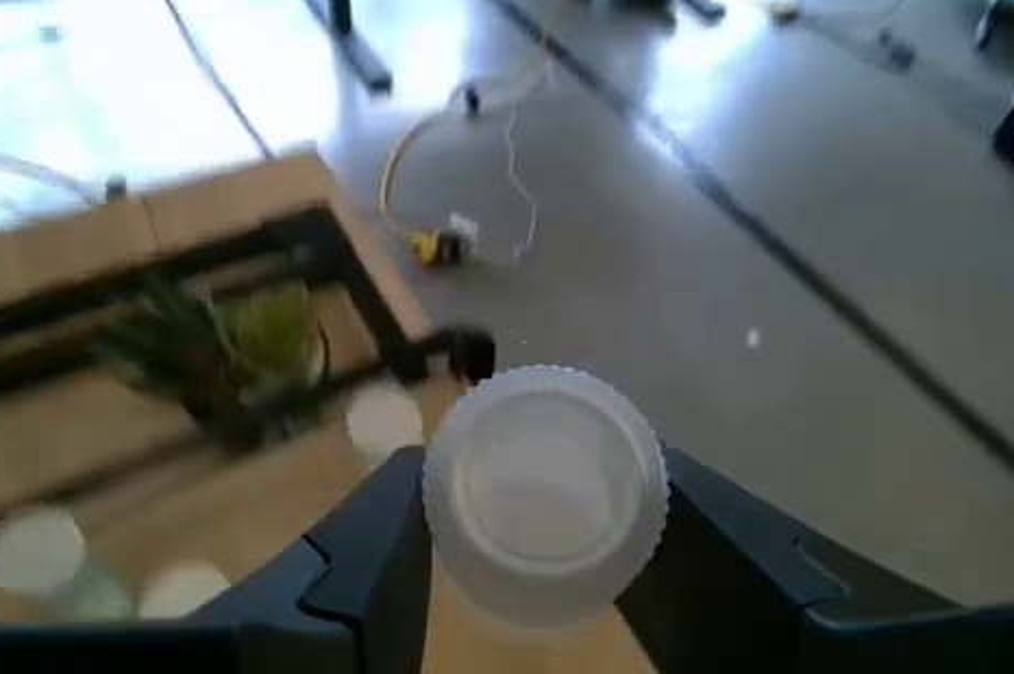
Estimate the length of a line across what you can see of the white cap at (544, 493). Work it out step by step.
Real size ≈ 3.1 cm
Opposite edges: (470, 394), (619, 593)
Size in the image = √((619 - 470)² + (593 - 394)²) = 249 px
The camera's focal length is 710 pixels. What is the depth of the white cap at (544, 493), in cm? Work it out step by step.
Depth = focal length × real size / size in the image = 710 × 3.1 / 249 = 8.8 cm
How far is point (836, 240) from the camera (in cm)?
189.6
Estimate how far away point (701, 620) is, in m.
0.077
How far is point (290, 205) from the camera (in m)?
0.620
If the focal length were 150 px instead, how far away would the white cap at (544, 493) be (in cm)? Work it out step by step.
Depth = focal length × real size / size in the image = 150 × 3.1 / 249 = 1.9 cm
